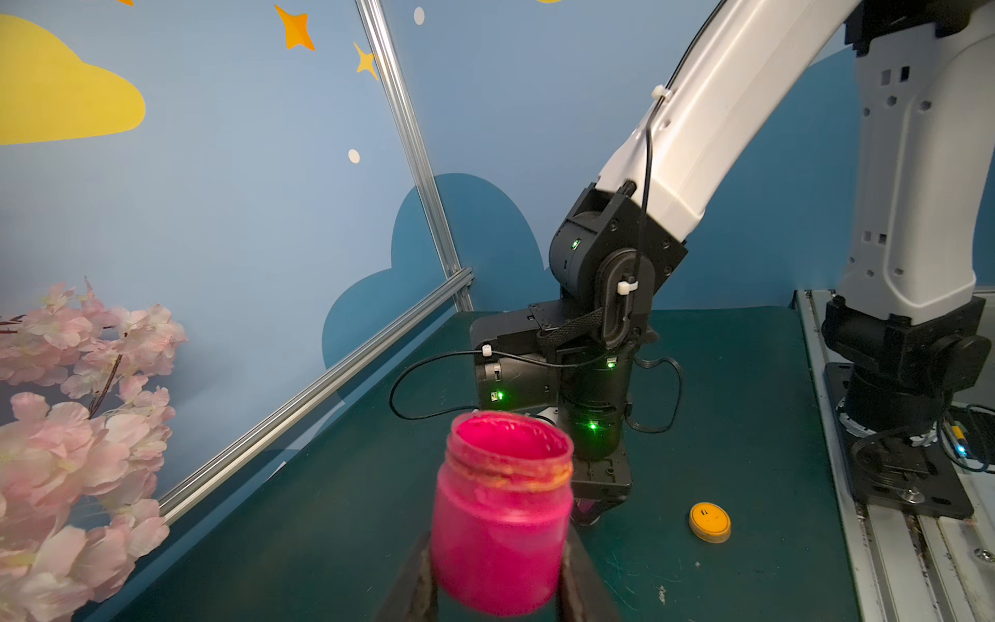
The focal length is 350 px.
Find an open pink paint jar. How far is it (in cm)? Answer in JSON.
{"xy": [503, 511], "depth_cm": 6.7}
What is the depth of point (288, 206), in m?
0.583
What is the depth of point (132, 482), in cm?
23.0
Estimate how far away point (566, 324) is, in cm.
23.2
